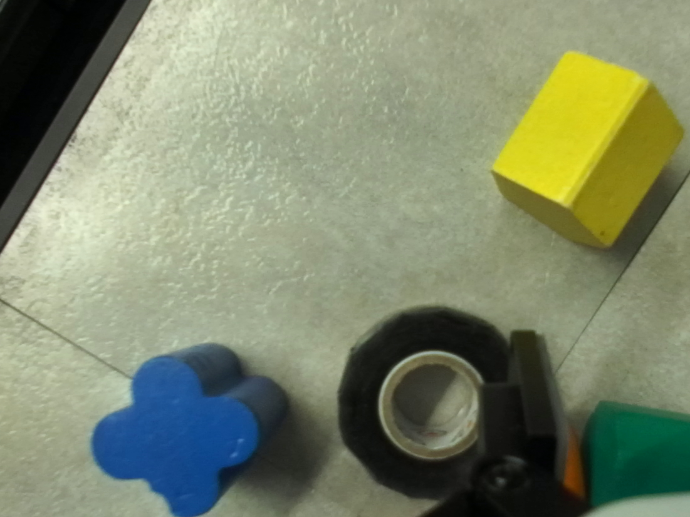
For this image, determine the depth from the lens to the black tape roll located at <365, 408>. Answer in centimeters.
Approximately 19.0 cm.
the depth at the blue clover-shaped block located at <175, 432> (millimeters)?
About 177 mm from the camera.
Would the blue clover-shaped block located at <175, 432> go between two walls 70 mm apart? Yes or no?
yes
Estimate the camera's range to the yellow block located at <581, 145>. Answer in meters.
About 0.180 m from the camera.
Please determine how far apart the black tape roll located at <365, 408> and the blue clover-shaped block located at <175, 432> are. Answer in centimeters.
Roughly 5.1 cm in a straight line.
